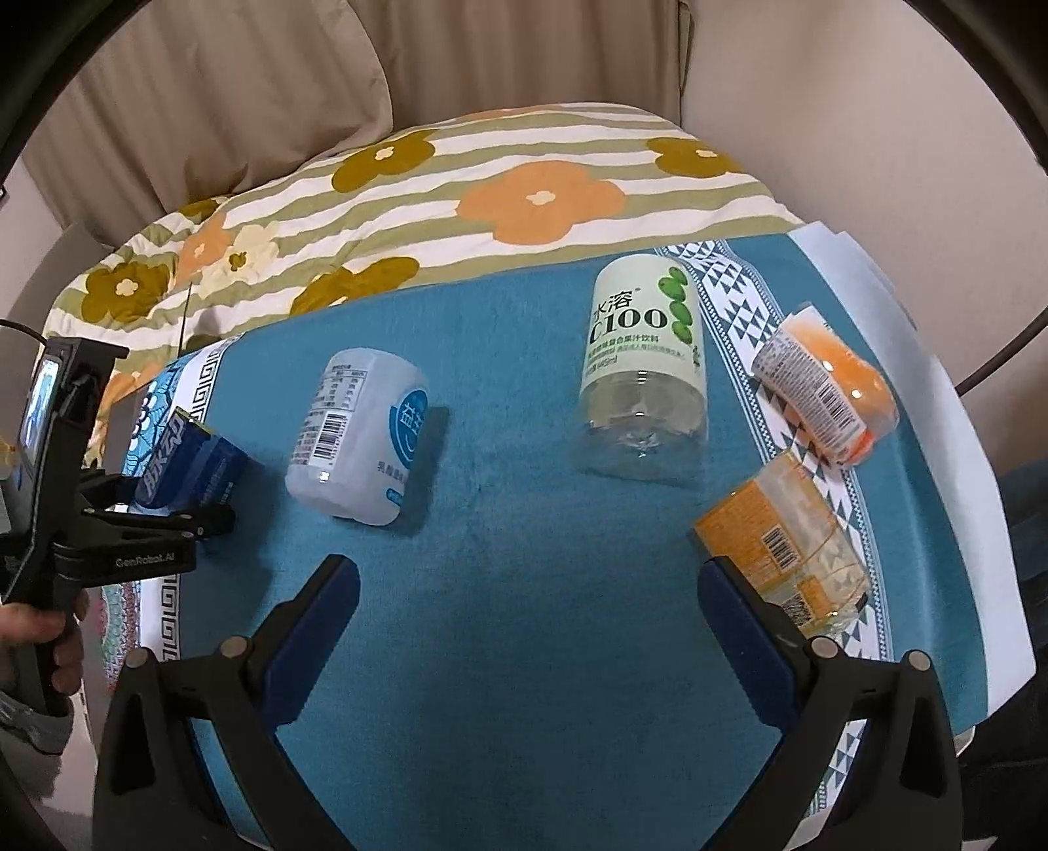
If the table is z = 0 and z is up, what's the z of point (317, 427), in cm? 5.9 centimeters
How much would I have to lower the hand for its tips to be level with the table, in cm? 6.6 centimeters
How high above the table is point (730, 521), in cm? 4.6 centimeters
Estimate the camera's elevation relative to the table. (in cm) 19.8 centimeters
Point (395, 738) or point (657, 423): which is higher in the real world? Point (657, 423)
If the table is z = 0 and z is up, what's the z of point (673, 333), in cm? 6.1 centimeters
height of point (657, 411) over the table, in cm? 4.4 centimeters
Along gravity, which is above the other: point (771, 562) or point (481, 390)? Point (771, 562)
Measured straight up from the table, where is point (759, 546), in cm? 5.0 centimeters
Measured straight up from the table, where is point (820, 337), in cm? 5.5 centimeters
